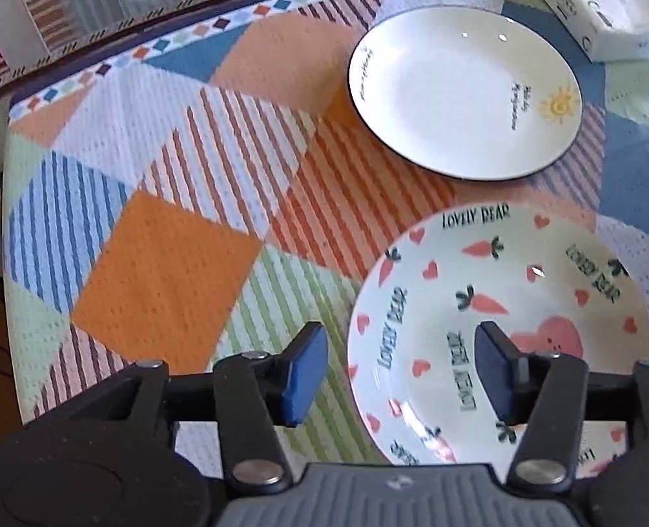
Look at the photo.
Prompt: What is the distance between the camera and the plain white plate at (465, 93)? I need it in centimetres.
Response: It's about 39.2 centimetres away.

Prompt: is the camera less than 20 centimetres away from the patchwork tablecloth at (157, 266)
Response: No.

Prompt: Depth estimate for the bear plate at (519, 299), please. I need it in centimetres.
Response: Roughly 30.0 centimetres.

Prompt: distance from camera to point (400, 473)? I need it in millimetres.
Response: I'd say 63 millimetres.

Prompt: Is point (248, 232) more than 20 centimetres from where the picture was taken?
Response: Yes.

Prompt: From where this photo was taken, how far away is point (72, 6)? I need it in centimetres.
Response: I'd say 97.4 centimetres.

